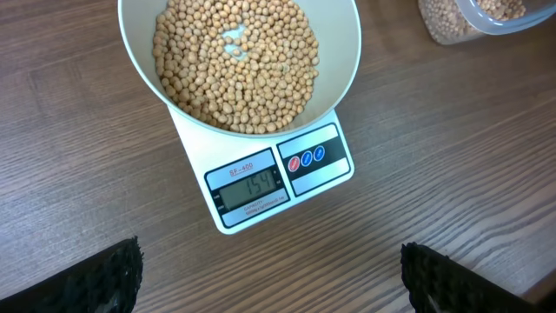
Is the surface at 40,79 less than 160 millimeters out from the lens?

no

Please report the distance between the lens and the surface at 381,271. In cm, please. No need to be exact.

Around 31 centimeters.

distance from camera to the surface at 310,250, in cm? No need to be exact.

Estimated at 29 centimeters.

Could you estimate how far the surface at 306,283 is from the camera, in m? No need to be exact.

Estimated at 0.28 meters.

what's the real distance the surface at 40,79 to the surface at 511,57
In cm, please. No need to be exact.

About 56 centimeters, straight-line.

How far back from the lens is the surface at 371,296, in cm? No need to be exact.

Its depth is about 30 centimeters.

